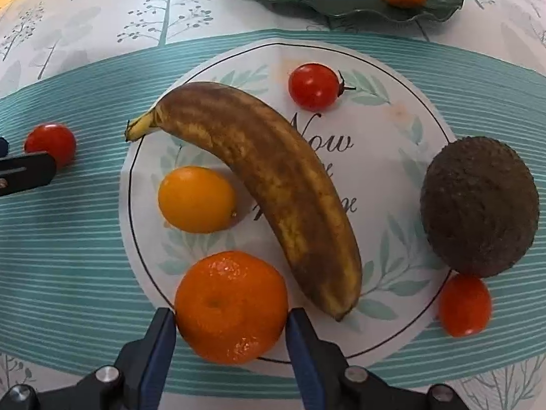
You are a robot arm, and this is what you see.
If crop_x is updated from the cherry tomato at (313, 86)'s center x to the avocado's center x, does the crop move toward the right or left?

right

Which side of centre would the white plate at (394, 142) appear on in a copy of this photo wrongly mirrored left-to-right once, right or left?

left

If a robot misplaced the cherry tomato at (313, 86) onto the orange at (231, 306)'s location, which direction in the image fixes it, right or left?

right

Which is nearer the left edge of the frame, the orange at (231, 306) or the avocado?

the orange

